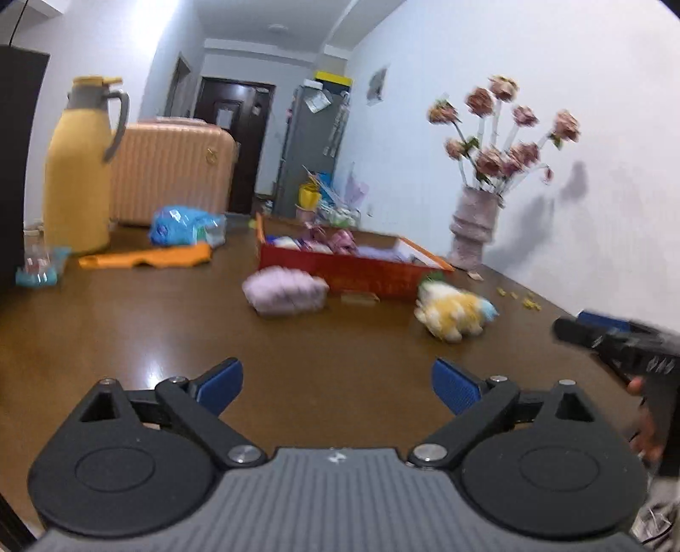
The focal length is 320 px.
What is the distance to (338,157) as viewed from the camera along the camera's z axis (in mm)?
3152

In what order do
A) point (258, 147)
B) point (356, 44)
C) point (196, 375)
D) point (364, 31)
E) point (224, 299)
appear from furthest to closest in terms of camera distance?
point (258, 147) > point (356, 44) > point (364, 31) > point (224, 299) > point (196, 375)

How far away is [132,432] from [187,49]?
434.0cm

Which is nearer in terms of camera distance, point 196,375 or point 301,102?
point 196,375

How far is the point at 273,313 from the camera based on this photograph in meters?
0.384

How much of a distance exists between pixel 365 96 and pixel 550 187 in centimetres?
224.3

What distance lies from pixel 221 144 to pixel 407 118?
1542mm

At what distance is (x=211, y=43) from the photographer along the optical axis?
340.3cm

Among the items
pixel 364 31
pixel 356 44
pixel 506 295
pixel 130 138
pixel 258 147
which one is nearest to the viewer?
pixel 130 138

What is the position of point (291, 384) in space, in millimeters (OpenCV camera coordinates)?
(-43, 92, 274)

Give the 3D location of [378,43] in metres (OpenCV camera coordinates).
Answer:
(0.367, -2.217, 2.304)

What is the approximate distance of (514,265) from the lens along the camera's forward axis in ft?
3.116

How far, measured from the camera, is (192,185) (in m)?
0.615

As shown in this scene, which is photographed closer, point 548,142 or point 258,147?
point 548,142

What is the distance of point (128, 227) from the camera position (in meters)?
0.612

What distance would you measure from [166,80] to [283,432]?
3.679 meters

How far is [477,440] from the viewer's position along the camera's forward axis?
0.207 feet

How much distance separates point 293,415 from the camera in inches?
9.36

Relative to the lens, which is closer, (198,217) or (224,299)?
(224,299)

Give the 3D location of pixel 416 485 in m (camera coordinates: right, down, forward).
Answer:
(0.014, 0.038, 0.049)

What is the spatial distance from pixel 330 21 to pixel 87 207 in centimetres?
369.3

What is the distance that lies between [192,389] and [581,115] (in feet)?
3.567

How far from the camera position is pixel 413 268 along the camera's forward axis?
0.505 m
